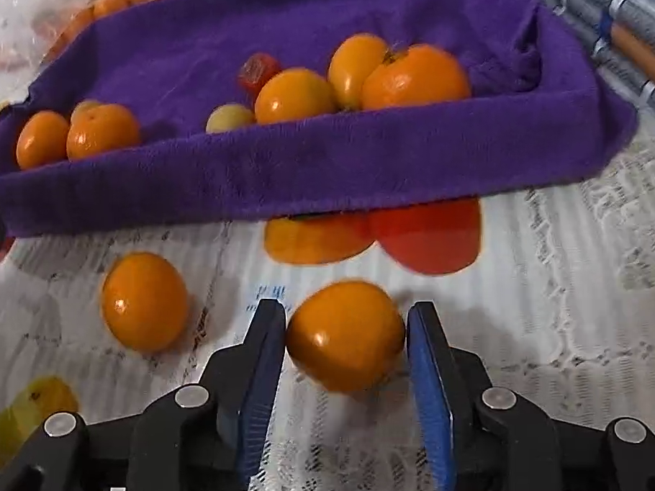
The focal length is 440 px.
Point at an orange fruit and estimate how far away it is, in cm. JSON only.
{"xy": [345, 335], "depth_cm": 11.0}
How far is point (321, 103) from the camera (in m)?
0.183
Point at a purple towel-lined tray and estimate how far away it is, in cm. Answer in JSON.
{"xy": [268, 179], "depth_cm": 16.4}
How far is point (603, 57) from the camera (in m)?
0.202
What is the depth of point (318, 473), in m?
0.108
